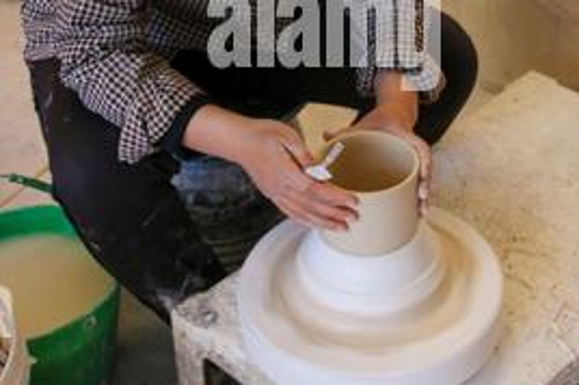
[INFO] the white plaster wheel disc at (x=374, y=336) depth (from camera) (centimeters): 220
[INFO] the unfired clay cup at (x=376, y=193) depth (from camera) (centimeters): 217
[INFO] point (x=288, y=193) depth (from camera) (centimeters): 223
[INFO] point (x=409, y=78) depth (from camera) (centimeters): 253
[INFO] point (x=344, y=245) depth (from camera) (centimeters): 221
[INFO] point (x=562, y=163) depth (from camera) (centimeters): 254
